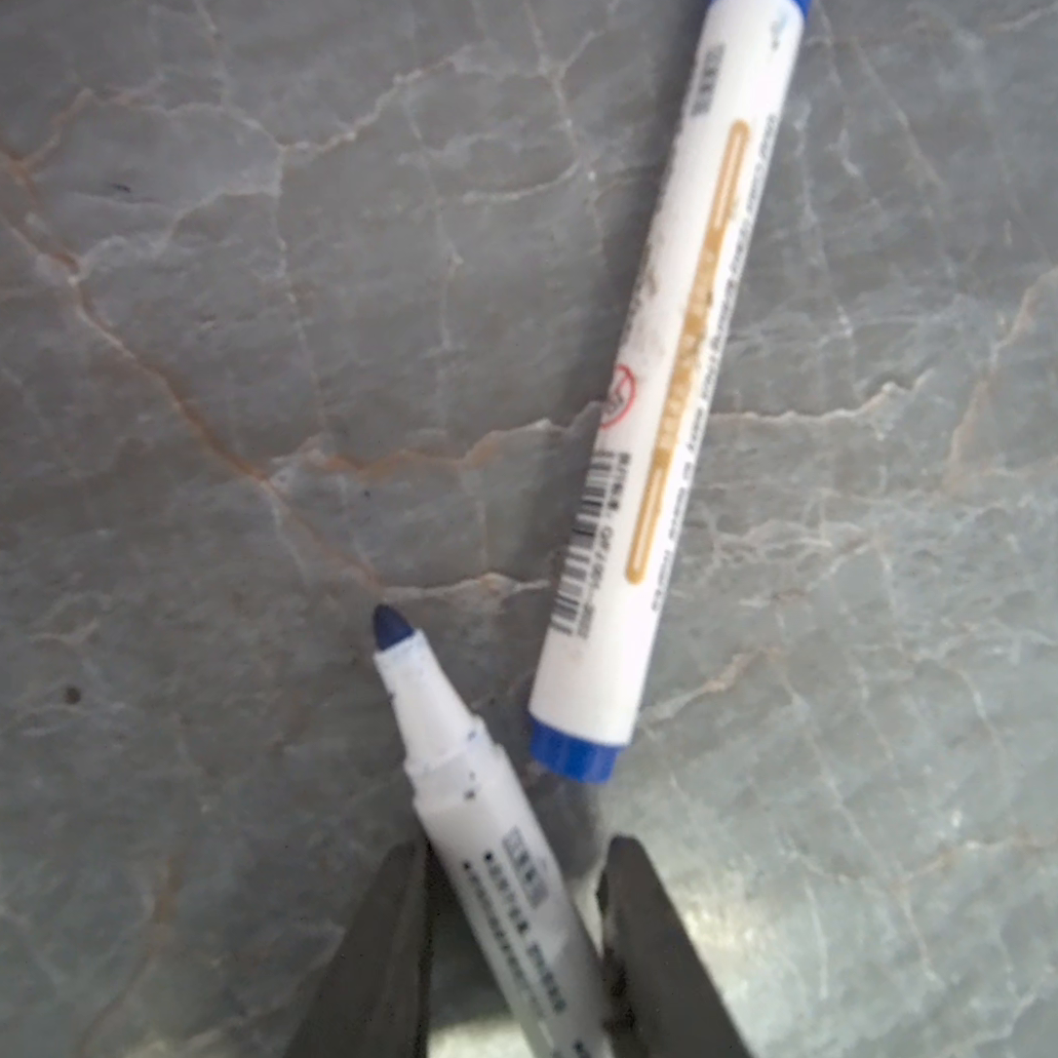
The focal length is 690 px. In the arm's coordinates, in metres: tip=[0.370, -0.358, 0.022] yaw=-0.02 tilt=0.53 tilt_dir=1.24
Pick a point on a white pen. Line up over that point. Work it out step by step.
White pen: at (470, 802)
Where the gripper would land: (486, 869)
Error right in the image: about -0.004 m
Error up in the image: about 0.013 m
Image right, in the arm's axes = (cos(yaw), sin(yaw)) = (cos(-0.02), sin(-0.02)) = (1.000, -0.020)
Image up, in the arm's axes = (-sin(yaw), cos(yaw)) = (0.020, 1.000)
Move = error right * image right + error up * image up = -0.004 * (1.000, -0.020) + 0.013 * (0.020, 1.000) = (-0.004, 0.013) m
Goal = tip + move = (0.370, -0.358) + (-0.004, 0.013) = (0.366, -0.345) m
Length of the move = sqrt((-0.004)^2 + 0.013^2) = 0.014 m
Lined up already (within 0.02 m)? 0.014 < 0.02, so yes
